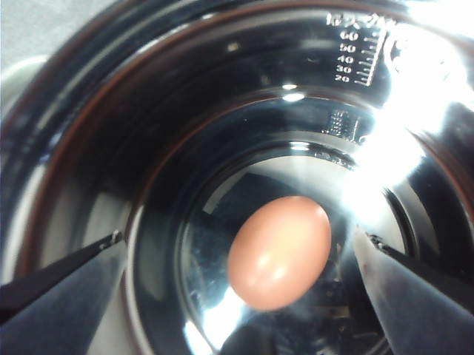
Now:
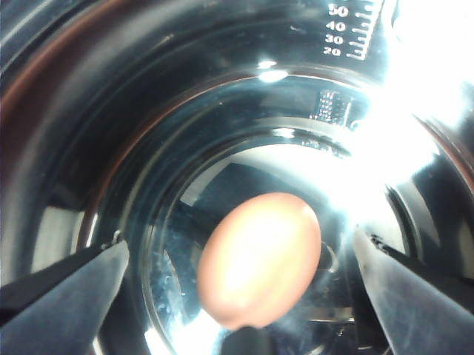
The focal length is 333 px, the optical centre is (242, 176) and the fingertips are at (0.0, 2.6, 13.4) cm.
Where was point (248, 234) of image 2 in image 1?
[269, 230]
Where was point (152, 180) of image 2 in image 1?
[187, 183]
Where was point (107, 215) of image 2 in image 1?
[149, 210]
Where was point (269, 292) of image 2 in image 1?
[286, 280]
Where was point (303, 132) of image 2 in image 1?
[316, 145]
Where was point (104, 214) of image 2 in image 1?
[147, 209]
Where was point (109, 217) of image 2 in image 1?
[150, 211]
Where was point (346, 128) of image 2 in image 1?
[355, 142]
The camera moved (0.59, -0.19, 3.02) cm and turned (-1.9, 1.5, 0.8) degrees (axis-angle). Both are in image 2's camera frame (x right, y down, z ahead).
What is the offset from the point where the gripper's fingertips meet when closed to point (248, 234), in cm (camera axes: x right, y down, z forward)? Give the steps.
Match in image 1: (269, 230)
Lens distortion: small
With the camera's turn undone = (269, 230) rotated by (1.9, -1.5, -0.8) degrees = (261, 218)
Disparity in y = 218 - 234 = -16 px
Pixels from centre = 218 - 176 = 42 px
Depth = (focal length * move down - pixels from centre * move ahead) / disparity = (333 * (-0.19) - 42 * 3.02) / (-16) = (-63.27 - 126.84) / (-16) = -190.11 / (-16) = 11.9 cm
Right of the camera = (x - centre x) * depth / focal length = (248 - 242) * 11.9 / 333 = 0.2 cm
Down from the camera = (y - centre y) * depth / focal length = (234 - 176) * 11.9 / 333 = 2.1 cm
From the fingertips = (right, down, depth) - fingertips = (0.2, 2.1, 11.9) - (0.0, 2.6, 13.4) = (0.2, -0.5, -1.5) cm
If I closed now, would that point be between the fingertips? maybe
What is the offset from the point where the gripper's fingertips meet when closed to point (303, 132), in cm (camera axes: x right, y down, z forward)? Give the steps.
Match in image 1: (316, 145)
Lens distortion: small
With the camera's turn undone = (316, 145) rotated by (1.9, -1.5, -0.8) degrees = (307, 133)
Disparity in x = 307 - 303 = 4 px, too small to triangulate
Depth by eye ≈ 19.5 cm
Right of the camera = (x - centre x) * depth / focal length = (303 - 242) * 19.5 / 333 = 3.6 cm
Down from the camera = (y - centre y) * depth / focal length = (132 - 176) * 19.5 / 333 = -2.6 cm
From the fingertips = (right, down, depth) - fingertips = (3.6, -2.6, 19.5) - (0.0, 2.6, 13.4) = (3.6, -5.2, 6.1) cm
If I closed now, would that point be between the fingertips? no
